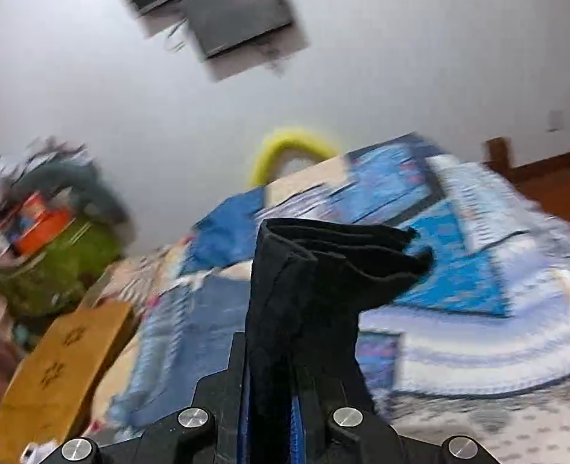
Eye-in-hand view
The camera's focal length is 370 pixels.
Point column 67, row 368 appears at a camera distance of 0.7 m.
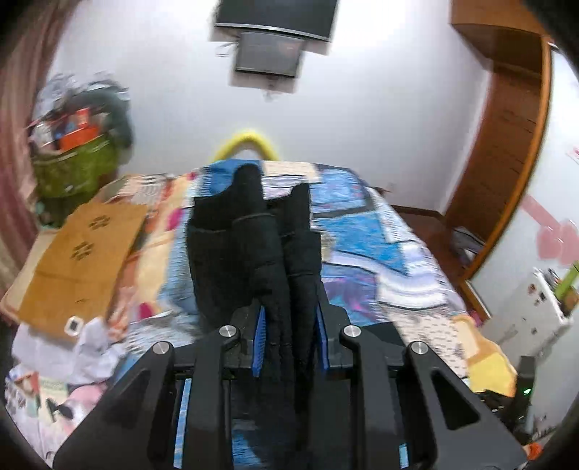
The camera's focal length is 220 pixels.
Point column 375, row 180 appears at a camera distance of 1.8 m.
